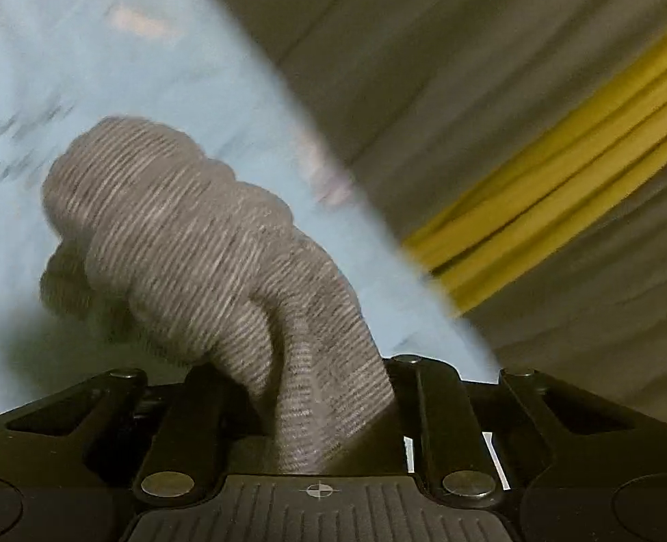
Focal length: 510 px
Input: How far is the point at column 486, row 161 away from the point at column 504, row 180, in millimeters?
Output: Approx. 65mm.
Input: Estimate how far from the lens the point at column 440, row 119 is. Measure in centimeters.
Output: Approx. 118.7cm.
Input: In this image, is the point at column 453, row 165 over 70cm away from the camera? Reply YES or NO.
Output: YES.
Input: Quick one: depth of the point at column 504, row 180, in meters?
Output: Approx. 1.204m.
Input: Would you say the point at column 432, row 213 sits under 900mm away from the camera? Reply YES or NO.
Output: NO.
